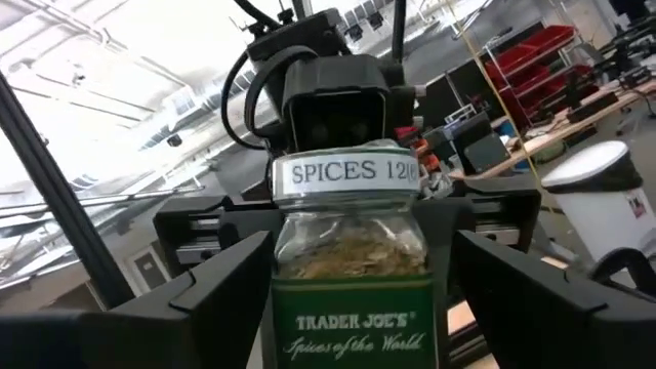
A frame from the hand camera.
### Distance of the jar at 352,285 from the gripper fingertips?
That's about 0.9 in.

